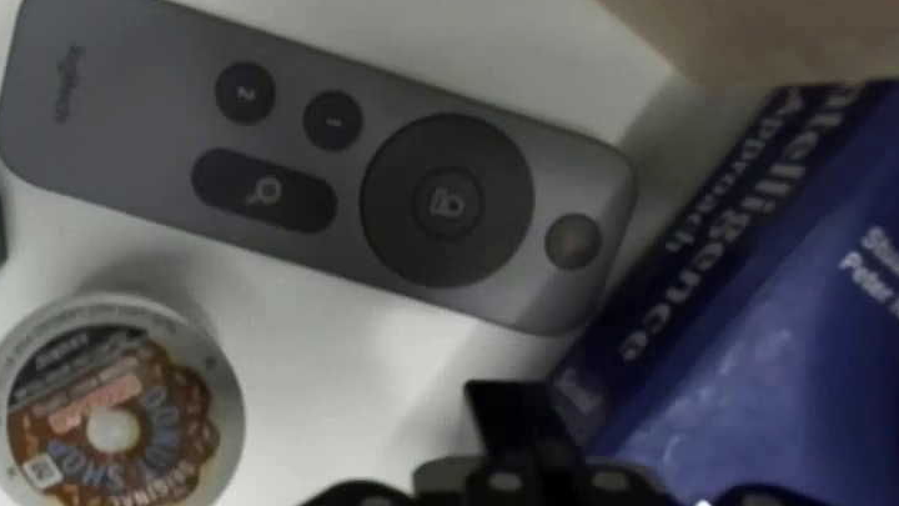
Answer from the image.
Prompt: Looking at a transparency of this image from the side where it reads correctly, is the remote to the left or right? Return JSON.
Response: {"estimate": "left"}

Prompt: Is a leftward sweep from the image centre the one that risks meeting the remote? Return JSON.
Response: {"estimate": "yes"}

